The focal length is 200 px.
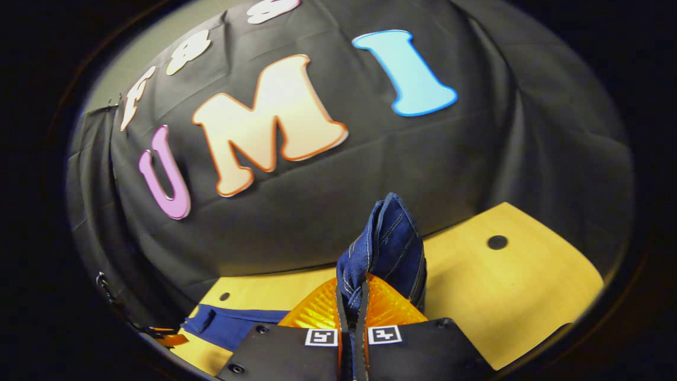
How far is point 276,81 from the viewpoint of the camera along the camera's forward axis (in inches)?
15.37

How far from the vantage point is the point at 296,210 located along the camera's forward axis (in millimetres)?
471

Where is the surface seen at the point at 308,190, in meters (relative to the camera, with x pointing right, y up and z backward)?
(-0.072, 0.000, -0.453)

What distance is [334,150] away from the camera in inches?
16.72

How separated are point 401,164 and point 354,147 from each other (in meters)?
0.118

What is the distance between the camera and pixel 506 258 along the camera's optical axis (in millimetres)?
278

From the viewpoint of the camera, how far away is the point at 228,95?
15.71 inches

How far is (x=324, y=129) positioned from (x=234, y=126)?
0.787 feet

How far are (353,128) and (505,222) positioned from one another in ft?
1.684

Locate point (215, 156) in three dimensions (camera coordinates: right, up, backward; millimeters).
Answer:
(-336, 104, -436)

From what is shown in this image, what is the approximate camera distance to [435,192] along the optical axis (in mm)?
443

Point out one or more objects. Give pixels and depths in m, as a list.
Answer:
- waist [386,246]: 0.148 m

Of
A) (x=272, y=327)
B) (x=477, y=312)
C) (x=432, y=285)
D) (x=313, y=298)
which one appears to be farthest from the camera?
(x=432, y=285)

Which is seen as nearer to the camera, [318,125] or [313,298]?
[313,298]

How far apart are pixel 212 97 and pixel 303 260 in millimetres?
609

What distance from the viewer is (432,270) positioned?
37.4 centimetres

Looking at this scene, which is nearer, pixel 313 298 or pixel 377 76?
pixel 313 298

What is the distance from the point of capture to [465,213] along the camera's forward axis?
1.530 feet
